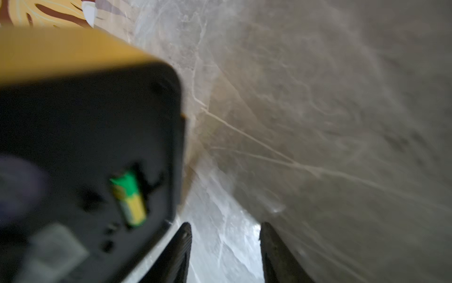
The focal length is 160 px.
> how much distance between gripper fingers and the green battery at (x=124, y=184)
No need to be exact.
Around 0.06 m, I'd say.
